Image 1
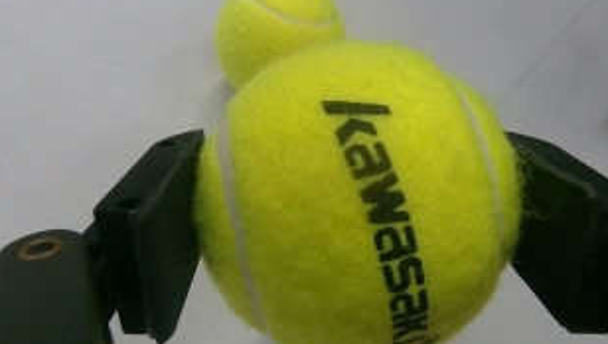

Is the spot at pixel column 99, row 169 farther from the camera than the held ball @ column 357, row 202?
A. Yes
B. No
A
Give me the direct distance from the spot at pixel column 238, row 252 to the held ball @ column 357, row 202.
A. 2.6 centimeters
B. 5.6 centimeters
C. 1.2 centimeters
A
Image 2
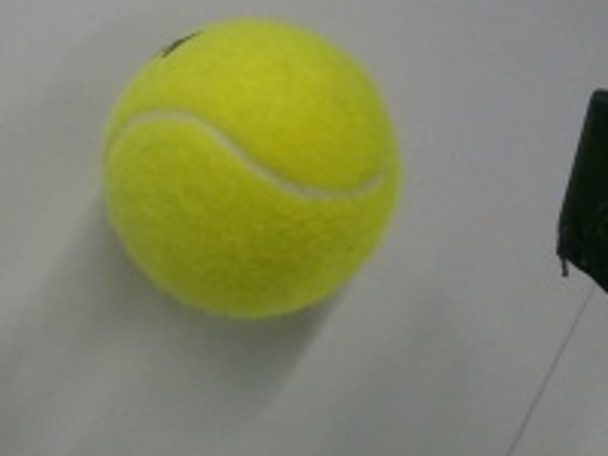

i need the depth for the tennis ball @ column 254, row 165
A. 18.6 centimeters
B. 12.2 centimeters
B
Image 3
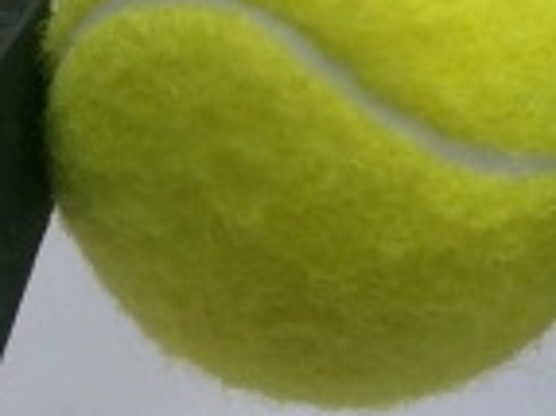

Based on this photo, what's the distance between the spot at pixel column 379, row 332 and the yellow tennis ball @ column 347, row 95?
2.5 centimeters
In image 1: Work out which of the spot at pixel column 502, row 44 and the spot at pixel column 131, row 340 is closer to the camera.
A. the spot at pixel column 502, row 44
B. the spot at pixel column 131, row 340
B
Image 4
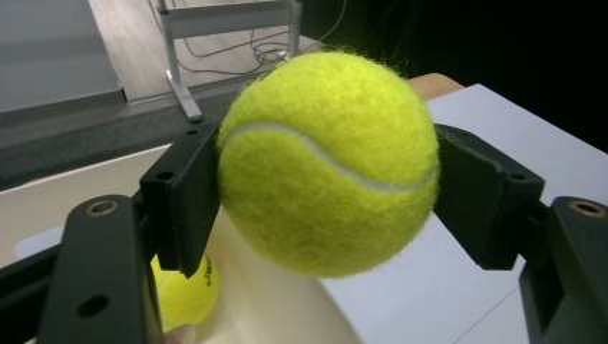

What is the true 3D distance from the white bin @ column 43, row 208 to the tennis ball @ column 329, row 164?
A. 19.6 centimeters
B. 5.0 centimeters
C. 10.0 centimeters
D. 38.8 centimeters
A
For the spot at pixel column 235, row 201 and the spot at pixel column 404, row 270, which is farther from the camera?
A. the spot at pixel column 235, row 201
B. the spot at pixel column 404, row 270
B
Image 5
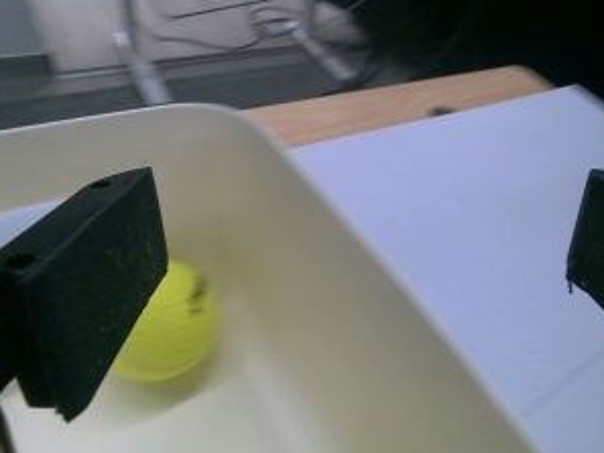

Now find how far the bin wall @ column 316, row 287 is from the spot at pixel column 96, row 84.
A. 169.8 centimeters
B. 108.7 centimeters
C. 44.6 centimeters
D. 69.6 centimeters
A
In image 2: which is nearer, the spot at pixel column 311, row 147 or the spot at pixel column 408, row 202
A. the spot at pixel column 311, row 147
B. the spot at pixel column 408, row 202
A
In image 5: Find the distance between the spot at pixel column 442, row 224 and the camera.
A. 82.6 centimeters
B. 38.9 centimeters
B
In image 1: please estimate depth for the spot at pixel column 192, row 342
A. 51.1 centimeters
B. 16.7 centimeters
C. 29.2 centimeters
B
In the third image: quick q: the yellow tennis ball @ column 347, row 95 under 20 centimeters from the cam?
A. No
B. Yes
B
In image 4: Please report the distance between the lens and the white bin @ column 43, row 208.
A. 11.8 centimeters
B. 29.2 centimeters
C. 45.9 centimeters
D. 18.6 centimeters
D
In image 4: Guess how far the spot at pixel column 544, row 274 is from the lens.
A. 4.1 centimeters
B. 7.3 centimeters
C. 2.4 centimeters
B
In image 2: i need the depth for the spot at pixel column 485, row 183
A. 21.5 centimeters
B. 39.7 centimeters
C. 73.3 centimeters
A
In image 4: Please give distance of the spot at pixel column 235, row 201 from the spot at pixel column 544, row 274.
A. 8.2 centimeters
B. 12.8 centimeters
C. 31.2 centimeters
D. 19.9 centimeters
A
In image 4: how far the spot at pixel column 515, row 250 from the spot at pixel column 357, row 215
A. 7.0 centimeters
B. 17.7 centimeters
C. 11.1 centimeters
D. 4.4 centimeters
D
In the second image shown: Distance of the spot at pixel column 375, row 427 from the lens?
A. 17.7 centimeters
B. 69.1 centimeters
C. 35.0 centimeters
A
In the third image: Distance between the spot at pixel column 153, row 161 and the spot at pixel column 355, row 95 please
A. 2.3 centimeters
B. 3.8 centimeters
A
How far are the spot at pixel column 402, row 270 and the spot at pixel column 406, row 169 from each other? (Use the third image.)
1.0 centimeters
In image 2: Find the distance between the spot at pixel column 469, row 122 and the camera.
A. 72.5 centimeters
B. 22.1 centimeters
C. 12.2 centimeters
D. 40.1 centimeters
B
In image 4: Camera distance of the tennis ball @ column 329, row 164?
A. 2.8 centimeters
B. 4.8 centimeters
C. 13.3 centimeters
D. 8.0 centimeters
D
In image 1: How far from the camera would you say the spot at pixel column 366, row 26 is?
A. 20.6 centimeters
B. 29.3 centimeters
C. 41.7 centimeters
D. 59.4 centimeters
B
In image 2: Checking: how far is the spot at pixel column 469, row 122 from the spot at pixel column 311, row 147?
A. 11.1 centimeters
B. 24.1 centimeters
A
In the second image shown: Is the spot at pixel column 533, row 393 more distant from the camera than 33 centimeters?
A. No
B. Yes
A
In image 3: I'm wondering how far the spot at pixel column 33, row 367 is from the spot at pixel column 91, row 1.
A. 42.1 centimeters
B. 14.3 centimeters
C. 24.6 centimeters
C
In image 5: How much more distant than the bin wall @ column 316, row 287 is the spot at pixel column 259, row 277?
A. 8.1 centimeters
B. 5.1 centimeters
B
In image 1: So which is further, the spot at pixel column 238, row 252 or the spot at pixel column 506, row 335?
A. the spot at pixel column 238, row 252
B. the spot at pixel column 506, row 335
B
